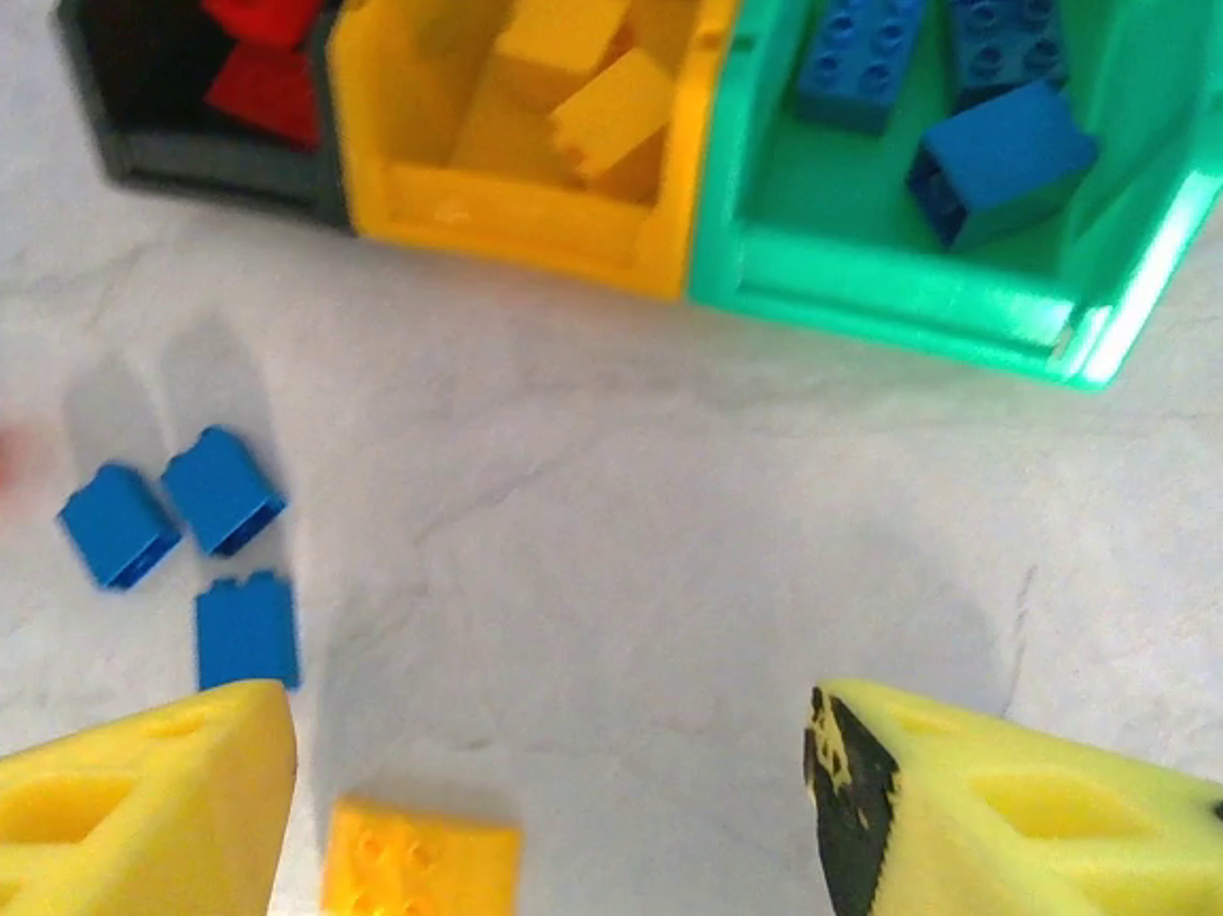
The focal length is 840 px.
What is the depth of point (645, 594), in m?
0.272
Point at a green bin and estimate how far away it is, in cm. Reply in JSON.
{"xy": [863, 302], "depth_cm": 24.3}
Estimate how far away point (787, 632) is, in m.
0.258
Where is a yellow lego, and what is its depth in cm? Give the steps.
Location: (418, 857)
Endpoints: (325, 857), (518, 857)
Span in pixels = 518 − 325 = 193 px
Real span ≈ 6.0 cm
Distance = focal length × real span / span in pixels = 840 × 6.0 / 193 = 26.1 cm
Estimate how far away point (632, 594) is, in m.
0.273
